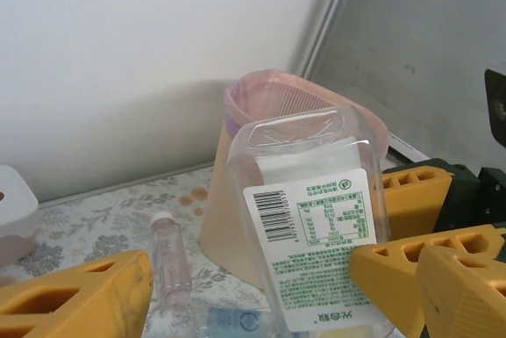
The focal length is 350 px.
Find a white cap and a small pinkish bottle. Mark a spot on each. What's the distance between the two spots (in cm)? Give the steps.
White cap: at (162, 215), depth ≈ 59.1 cm
Small pinkish bottle: at (170, 264), depth ≈ 50.1 cm
Gap across the image ≈ 6.6 cm
Depth gap = 59.1 - 50.1 = 9.0 cm
Distance = √(gap across the image² + depth gap²) = √(6.6² + 9.0²) = 11.2 cm
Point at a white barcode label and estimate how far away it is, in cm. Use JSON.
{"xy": [310, 222], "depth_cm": 15.1}
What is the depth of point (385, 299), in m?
0.14
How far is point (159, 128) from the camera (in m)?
0.73
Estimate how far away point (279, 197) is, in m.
0.15
